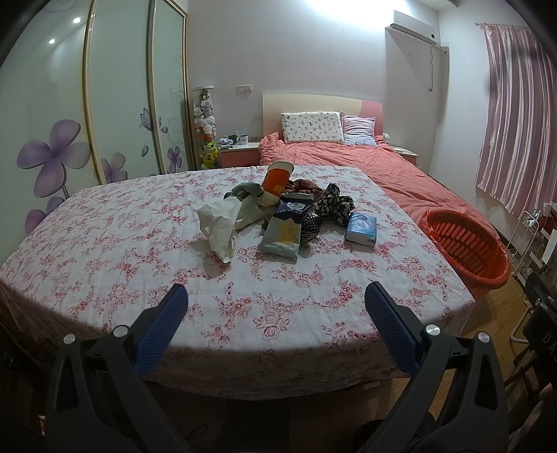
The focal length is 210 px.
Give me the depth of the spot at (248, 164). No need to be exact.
The camera is 213 cm from the spot at (248, 164).

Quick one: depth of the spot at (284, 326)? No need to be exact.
Somewhere near 22 cm.

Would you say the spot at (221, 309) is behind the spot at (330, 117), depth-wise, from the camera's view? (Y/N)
N

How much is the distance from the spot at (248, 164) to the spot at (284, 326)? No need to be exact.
Somewhere around 208 cm.

